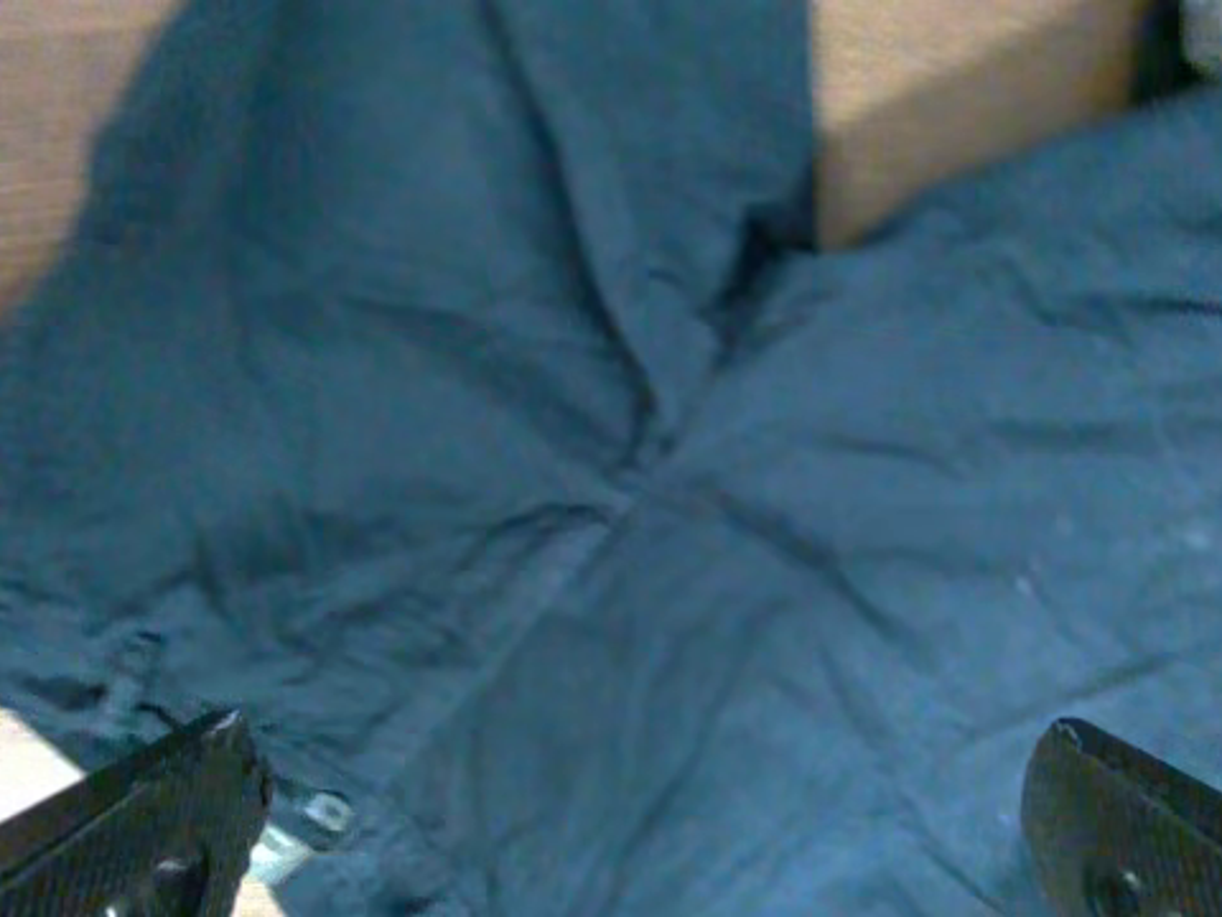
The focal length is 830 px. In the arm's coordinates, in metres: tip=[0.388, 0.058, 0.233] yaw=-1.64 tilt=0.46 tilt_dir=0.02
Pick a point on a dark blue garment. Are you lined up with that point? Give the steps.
Dark blue garment: at (653, 520)
Going straight down, the gripper lands at: (671, 562)
Offset right in the picture ≈ -0.008 m
Offset up in the picture ≈ 0.016 m
Picture right, in the arm's axes = (cos(yaw), sin(yaw)) = (cos(-1.64), sin(-1.64)) = (-0.069, -0.998)
Picture up, in the arm's axes = (-sin(yaw), cos(yaw)) = (0.998, -0.069)
Move = offset right × picture right + offset up × picture up = -0.008 × (-0.069, -0.998) + 0.016 × (0.998, -0.069) = (0.017, 0.007) m
Target = tip + move = (0.388, 0.058) + (0.017, 0.007) = (0.405, 0.065) m
Distance to move = √(0.017² + 0.007²) = 0.018 m
Lined up (within 0.02 m)? 0.018 < 0.02, so yes
